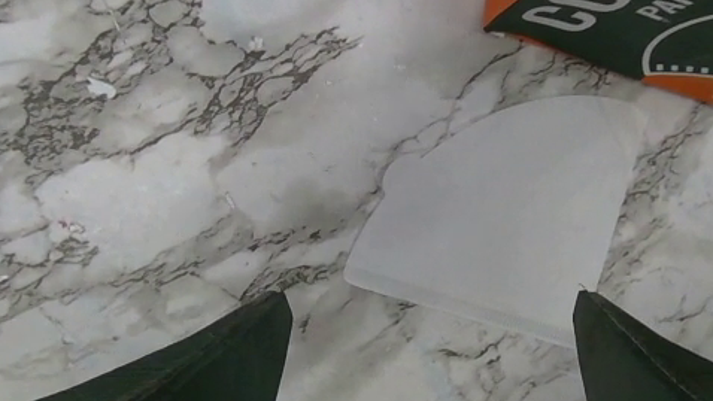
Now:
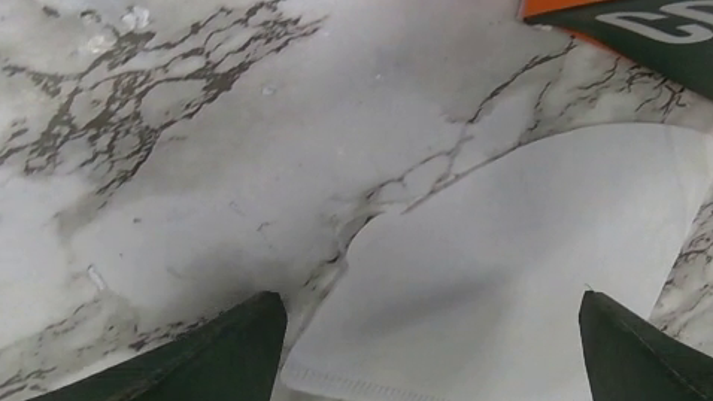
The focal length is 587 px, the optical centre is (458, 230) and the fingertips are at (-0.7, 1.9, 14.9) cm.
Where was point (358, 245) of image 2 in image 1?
[390, 182]
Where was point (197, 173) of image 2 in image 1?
[289, 134]
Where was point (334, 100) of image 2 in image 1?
[370, 87]
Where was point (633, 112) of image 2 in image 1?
[572, 89]
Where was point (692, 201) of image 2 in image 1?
[629, 153]
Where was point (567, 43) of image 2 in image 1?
[517, 45]
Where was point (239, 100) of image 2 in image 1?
[313, 88]
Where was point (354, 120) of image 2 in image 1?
[382, 99]
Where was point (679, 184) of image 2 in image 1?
[616, 140]
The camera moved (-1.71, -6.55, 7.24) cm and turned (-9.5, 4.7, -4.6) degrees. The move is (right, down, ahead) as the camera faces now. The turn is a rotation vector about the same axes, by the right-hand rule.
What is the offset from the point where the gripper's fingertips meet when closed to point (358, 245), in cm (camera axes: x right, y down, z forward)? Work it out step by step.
Same point in image 1: (390, 182)
Lens distortion: small
With the camera's turn undone = (390, 182) rotated by (9.5, -4.7, 4.6) degrees = (346, 73)
Parallax in y = 73 - 245 = -172 px
Pixels from centre = 73 - 230 = -157 px
Depth = (focal length * move down - pixels from centre * move ahead) / parallax = (587 * (-6.55) - (-157) * 7.24) / (-172) = (-3844.85 - (-1136.68)) / (-172) = -2708.17 / (-172) = 15.7 cm
Right of the camera = (x - centre x) * depth / focal length = (358 - 458) * 15.7 / 587 = -2.7 cm
Down from the camera = (y - centre y) * depth / focal length = (245 - 230) * 15.7 / 587 = 0.4 cm
Offset = (right, down, depth) - fingertips = (-2.7, 0.4, 15.7) - (-0.7, 1.9, 14.9) = (-2.0, -1.5, 0.8) cm
If I closed now, would that point be between the fingertips? no
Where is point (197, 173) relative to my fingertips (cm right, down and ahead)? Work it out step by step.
Same point in image 1: (289, 134)
Lens distortion: small
With the camera's turn undone = (289, 134) rotated by (9.5, -4.7, 4.6) degrees = (239, 10)
Parallax in y = 10 - 173 = -163 px
Pixels from centre = 10 - 230 = -220 px
Depth = (focal length * move down - pixels from centre * move ahead) / parallax = (587 * (-6.55) - (-220) * 7.24) / (-163) = (-3844.85 - (-1592.8)) / (-163) = -2252.05 / (-163) = 13.8 cm
Right of the camera = (x - centre x) * depth / focal length = (197 - 458) * 13.8 / 587 = -6.1 cm
Down from the camera = (y - centre y) * depth / focal length = (173 - 230) * 13.8 / 587 = -1.3 cm
Offset = (right, down, depth) - fingertips = (-6.1, -1.3, 13.8) - (-0.7, 1.9, 14.9) = (-5.4, -3.2, -1.1) cm
If I closed now, would that point be between the fingertips? no
